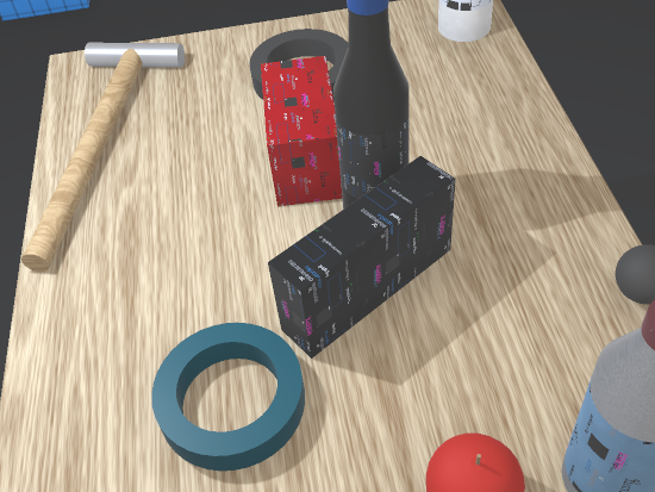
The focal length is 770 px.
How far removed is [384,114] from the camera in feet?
1.953

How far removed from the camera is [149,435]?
581 mm

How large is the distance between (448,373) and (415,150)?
0.831 ft

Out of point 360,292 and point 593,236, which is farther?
point 593,236

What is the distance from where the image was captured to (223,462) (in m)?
0.548

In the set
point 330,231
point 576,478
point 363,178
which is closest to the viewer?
point 576,478

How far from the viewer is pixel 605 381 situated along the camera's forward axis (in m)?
0.433

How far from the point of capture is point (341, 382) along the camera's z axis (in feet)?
1.963

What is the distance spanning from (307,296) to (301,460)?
0.387 ft

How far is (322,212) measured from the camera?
71.7 cm

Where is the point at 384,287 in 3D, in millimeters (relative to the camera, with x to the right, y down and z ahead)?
(46, 34, 630)

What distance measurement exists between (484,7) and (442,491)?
1.824 ft

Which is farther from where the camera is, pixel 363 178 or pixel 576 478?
pixel 363 178

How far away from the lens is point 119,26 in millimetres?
2404

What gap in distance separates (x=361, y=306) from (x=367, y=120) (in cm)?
14.7

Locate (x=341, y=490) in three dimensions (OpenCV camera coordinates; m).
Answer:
(0.010, 0.170, 0.543)

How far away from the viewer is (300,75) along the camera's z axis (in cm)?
72.8
